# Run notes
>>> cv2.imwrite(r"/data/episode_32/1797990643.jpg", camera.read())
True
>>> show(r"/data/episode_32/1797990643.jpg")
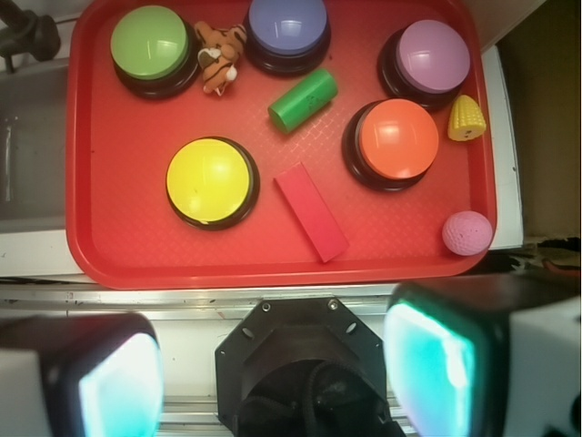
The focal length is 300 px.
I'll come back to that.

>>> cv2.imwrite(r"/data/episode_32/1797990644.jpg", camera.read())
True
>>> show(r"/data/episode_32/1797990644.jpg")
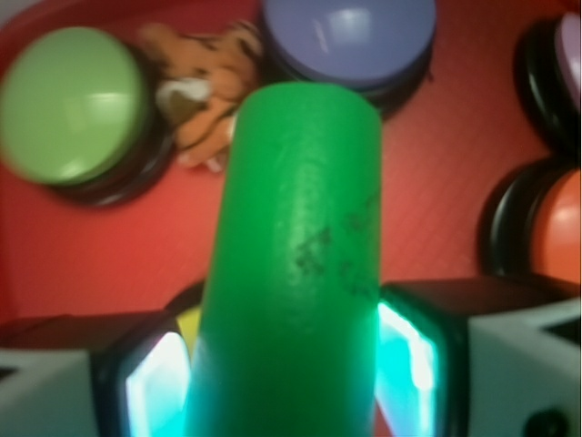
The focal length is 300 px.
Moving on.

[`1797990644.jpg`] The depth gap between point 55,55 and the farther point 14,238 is 32 mm.
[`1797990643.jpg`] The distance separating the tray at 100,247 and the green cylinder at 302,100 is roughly 237 mm.
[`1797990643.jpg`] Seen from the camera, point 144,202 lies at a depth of 288 mm.
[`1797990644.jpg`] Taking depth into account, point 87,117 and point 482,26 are 208 mm apart.
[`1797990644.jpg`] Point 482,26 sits 151 mm from the camera.
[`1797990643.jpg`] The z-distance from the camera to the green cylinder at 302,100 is 266 mm.
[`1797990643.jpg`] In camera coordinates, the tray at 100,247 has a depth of 286 mm.
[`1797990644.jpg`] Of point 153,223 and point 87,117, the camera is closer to point 87,117.
